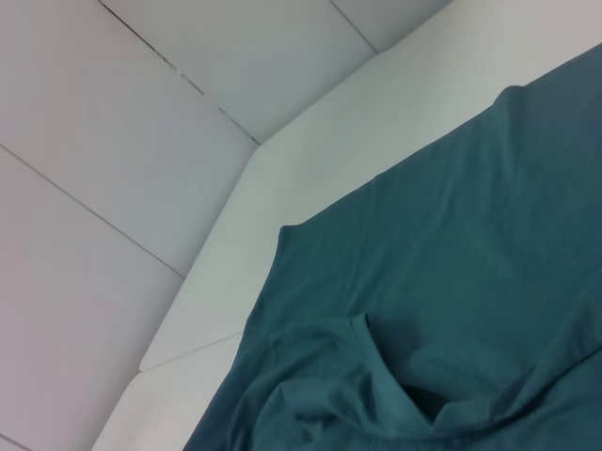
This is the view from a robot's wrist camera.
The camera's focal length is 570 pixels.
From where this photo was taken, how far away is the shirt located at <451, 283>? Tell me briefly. Seen from the camera, the shirt located at <451, 283> lies at a depth of 18.3 inches.
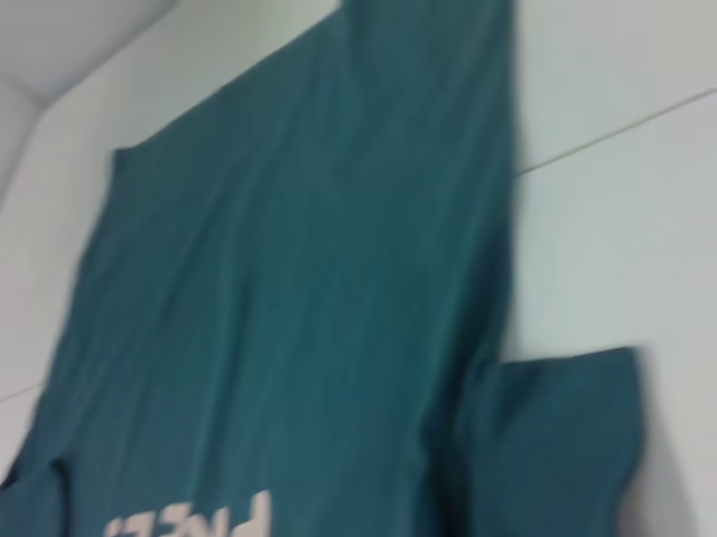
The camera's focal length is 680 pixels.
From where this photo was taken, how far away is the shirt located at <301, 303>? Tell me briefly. Seen from the camera, the shirt located at <301, 303> lies at a depth of 19.0 inches.
